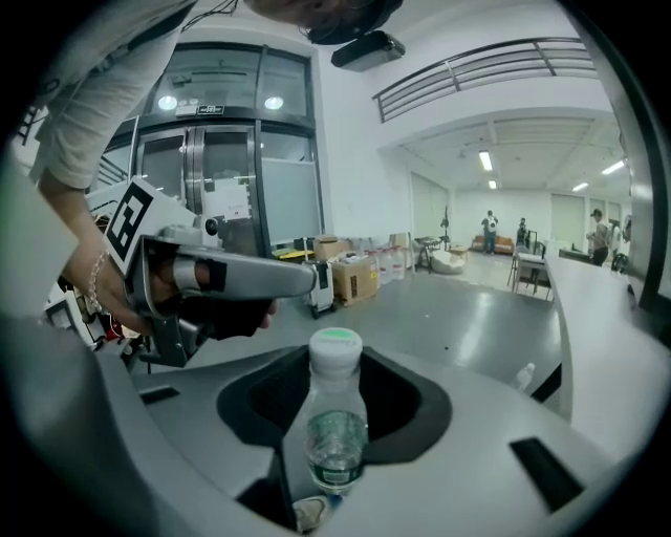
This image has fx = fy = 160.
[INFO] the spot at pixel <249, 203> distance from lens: 1.86 metres.
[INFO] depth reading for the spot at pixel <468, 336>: 1.03 metres.
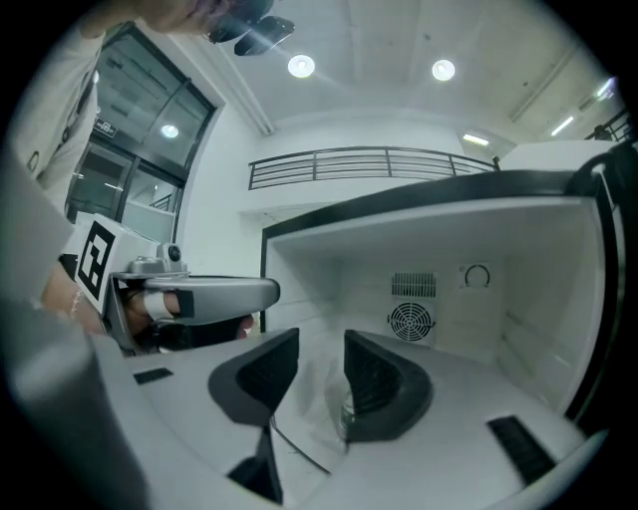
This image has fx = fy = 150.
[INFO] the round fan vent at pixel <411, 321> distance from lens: 0.26 metres.
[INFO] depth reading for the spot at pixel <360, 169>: 2.80 metres.
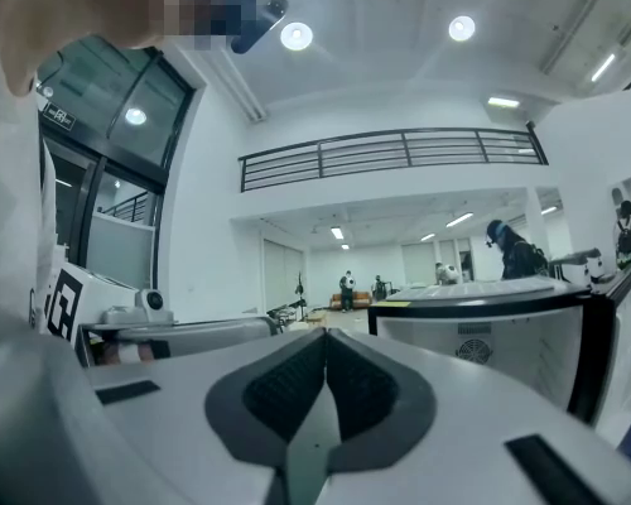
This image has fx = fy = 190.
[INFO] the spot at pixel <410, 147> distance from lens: 2.84 metres.
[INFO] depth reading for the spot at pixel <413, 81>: 2.81 metres.
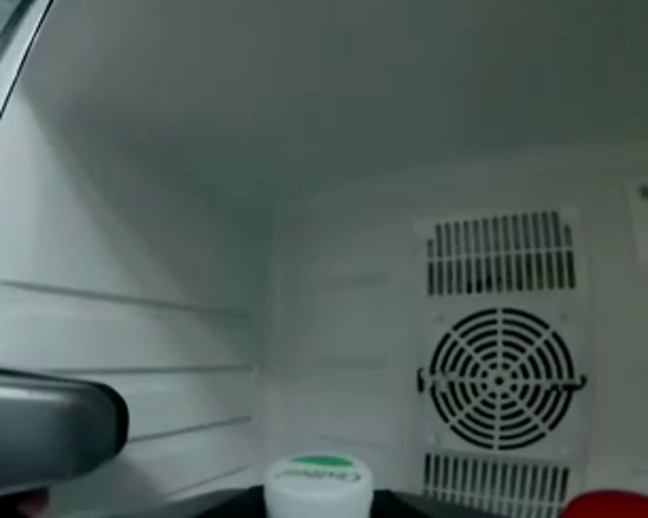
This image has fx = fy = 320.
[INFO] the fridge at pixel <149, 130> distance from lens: 0.17 metres.
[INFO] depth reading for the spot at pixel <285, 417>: 0.23 metres.
